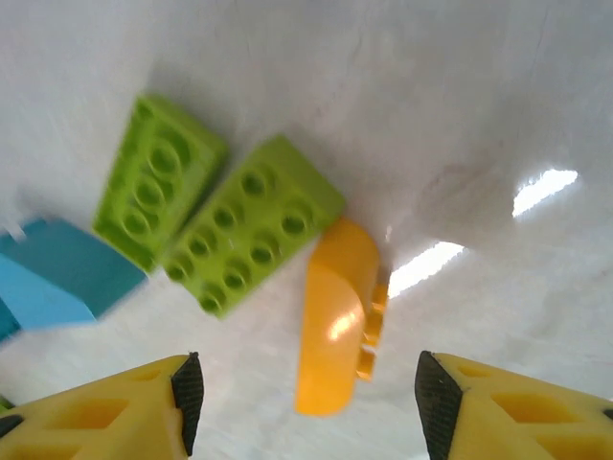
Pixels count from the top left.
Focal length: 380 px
The orange brick at (x=337, y=317) and the green brick at (x=254, y=235) are 3.7 cm apart.
To grasp the green brick, the gripper must open about 3.1 cm.
